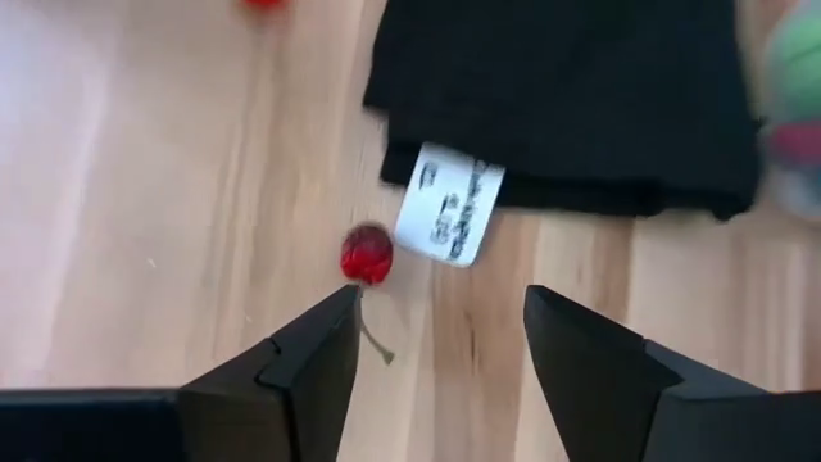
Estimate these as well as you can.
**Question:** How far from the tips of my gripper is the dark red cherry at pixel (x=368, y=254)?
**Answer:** 54 millimeters

